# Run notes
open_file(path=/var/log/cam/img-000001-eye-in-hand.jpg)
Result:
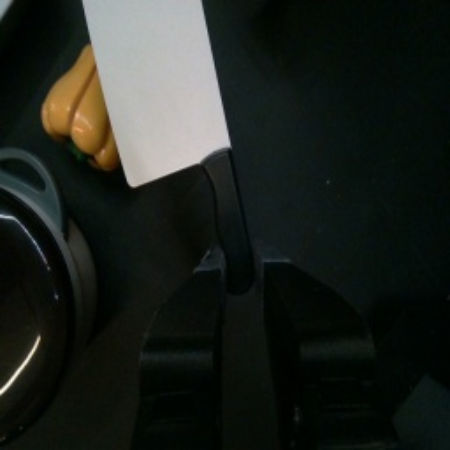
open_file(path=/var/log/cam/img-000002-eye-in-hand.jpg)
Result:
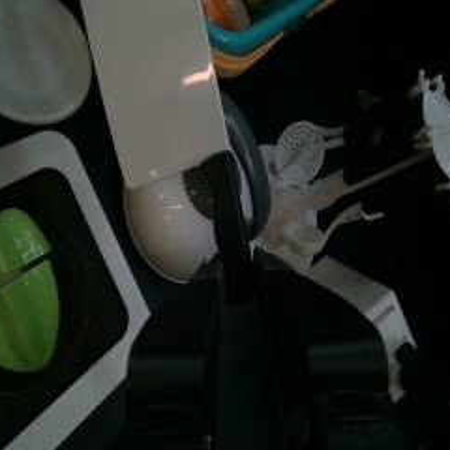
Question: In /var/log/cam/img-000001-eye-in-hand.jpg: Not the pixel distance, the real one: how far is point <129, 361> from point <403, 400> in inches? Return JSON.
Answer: {"value_in": 8.4}

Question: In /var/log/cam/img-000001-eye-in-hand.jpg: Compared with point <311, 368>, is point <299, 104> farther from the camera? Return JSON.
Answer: {"value": true}

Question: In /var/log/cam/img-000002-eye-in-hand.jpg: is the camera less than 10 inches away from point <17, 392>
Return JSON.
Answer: {"value": true}

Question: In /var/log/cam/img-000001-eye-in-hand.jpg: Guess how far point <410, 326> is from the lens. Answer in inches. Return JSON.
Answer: {"value_in": 9.3}

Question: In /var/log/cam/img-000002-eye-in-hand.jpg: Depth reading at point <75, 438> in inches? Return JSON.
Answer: {"value_in": 9.1}

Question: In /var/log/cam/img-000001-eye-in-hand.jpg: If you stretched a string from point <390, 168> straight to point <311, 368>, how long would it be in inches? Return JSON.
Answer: {"value_in": 8.0}

